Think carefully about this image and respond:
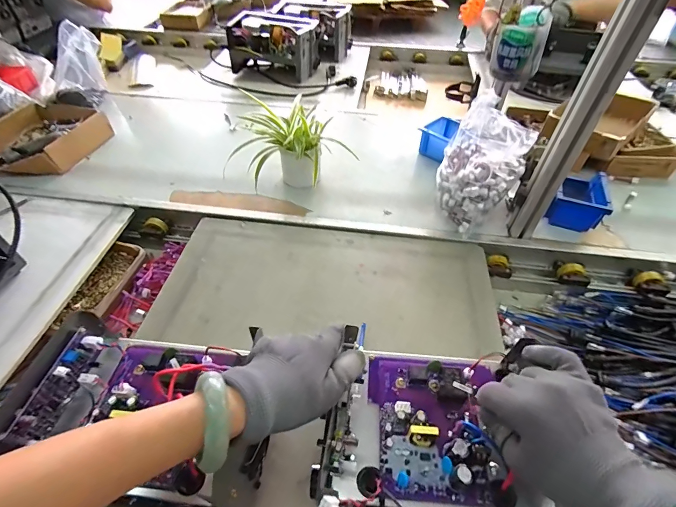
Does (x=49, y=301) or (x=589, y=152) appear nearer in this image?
(x=49, y=301)

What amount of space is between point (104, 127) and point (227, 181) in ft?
1.340

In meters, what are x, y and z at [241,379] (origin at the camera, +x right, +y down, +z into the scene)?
(-0.076, 0.100, 0.278)

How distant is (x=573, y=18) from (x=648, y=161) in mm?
638

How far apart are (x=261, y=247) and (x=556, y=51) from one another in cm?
118.1

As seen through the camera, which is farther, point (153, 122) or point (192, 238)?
point (153, 122)

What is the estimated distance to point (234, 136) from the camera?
3.363 ft

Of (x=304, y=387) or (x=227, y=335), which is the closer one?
(x=304, y=387)

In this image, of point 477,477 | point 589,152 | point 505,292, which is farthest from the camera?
point 589,152

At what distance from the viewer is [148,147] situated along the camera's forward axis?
1.111 meters

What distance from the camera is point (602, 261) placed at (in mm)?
748

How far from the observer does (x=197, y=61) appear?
5.156ft

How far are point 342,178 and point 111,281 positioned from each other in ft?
1.787

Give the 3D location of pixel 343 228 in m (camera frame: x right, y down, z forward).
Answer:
(0.012, -0.053, 0.744)

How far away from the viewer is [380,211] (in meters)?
0.787

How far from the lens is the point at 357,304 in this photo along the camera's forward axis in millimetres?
619

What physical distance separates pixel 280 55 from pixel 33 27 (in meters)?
1.053

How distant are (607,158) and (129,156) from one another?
50.54 inches

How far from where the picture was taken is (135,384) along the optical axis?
38.5 cm

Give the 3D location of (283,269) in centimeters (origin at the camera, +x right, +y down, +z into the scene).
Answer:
(-10.4, 3.1, 67.5)

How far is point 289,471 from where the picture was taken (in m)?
0.442

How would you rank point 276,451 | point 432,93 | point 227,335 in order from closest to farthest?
point 276,451 → point 227,335 → point 432,93

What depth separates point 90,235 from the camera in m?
0.725
